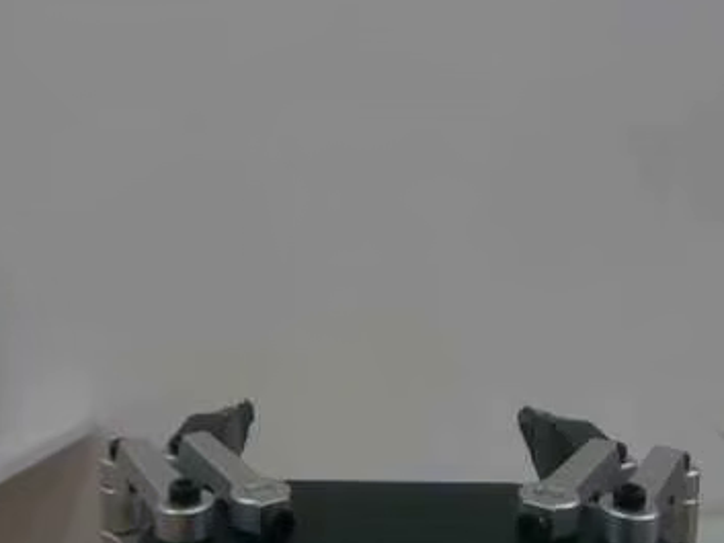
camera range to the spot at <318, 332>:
27.3 in
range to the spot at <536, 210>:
25.3 in
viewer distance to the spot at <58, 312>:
29.3 in
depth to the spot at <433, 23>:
25.4 in
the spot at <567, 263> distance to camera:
25.3 in
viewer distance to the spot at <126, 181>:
28.2 in
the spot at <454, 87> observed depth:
25.5 in
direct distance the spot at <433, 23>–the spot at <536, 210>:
8.1 in
